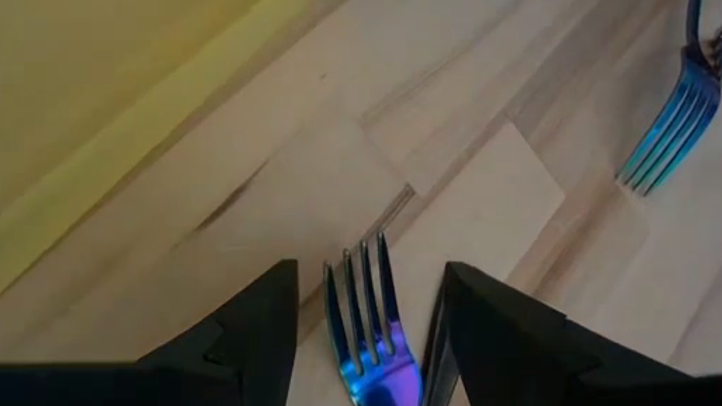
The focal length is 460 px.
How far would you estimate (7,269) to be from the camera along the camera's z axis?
0.11m

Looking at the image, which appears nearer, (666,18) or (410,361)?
(410,361)

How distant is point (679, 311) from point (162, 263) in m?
0.22

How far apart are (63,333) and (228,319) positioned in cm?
6.9

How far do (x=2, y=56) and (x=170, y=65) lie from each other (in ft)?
0.13

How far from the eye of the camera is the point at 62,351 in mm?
111

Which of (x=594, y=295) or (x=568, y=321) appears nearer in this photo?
(x=568, y=321)

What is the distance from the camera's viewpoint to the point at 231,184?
0.431 ft

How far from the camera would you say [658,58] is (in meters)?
0.22

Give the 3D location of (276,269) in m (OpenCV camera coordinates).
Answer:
(-0.018, 0.014, 0.097)

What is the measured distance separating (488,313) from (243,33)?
0.11 metres

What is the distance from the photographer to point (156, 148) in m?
0.12

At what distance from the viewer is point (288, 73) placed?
141 mm

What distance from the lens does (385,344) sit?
0.15 m

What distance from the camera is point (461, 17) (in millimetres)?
171

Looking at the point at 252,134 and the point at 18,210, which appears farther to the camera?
the point at 252,134

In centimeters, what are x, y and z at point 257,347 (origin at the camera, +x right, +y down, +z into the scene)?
(-1.5, 2.1, 6.5)
